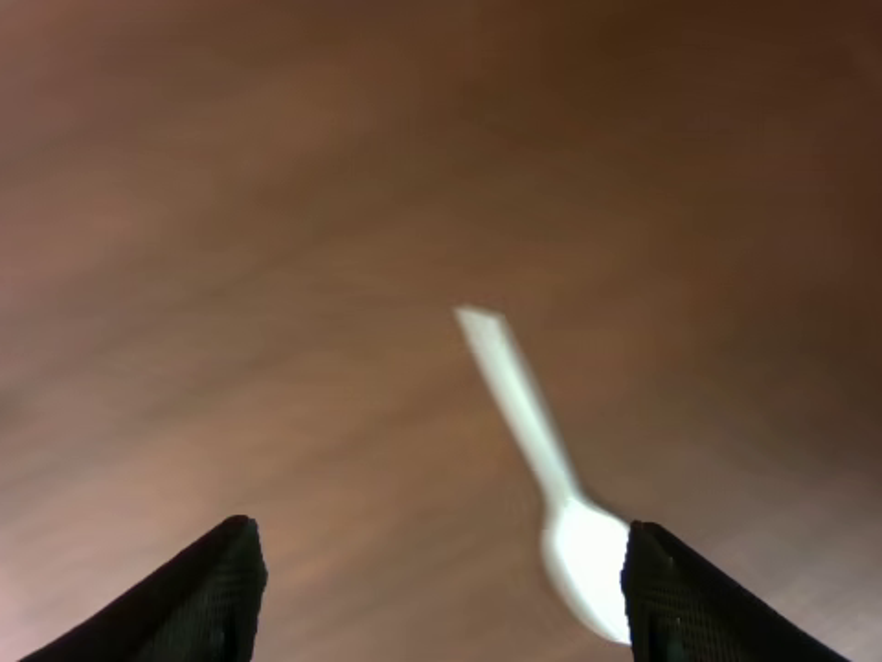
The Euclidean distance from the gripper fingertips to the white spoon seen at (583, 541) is 21 centimeters.
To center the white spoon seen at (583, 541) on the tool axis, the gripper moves 7 centimeters right and 13 centimeters down.
